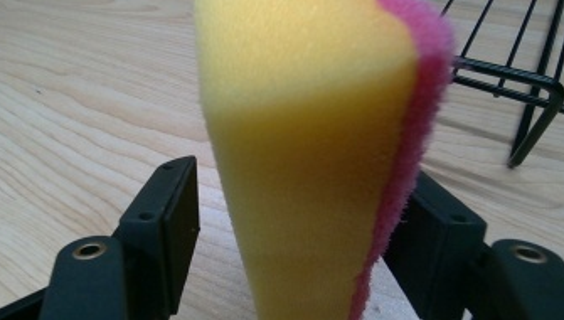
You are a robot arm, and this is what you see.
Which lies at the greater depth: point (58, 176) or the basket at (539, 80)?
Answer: point (58, 176)
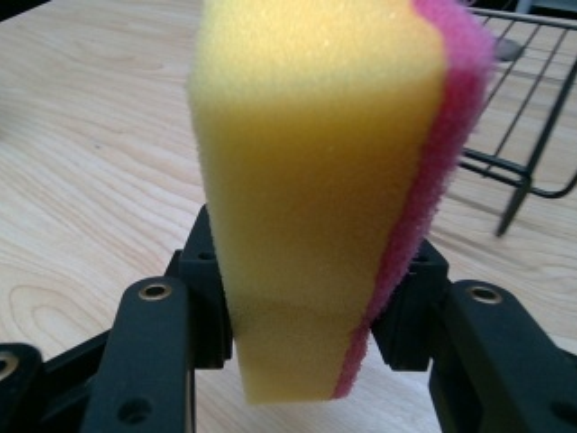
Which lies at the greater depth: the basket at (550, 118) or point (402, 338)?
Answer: basket at (550, 118)
